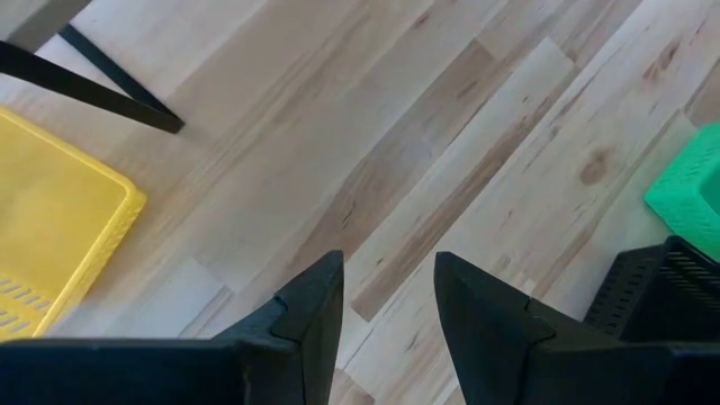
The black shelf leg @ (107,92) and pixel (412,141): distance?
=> 7.9 inches
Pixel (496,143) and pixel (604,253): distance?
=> 5.3 inches
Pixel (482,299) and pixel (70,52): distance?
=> 12.6 inches
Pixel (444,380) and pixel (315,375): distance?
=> 10.1 inches
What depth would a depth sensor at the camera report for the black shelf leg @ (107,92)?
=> 6.8 inches
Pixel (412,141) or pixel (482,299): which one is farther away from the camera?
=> Pixel (412,141)
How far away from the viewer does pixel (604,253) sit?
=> 12.3 inches
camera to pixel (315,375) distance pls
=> 2.6 inches
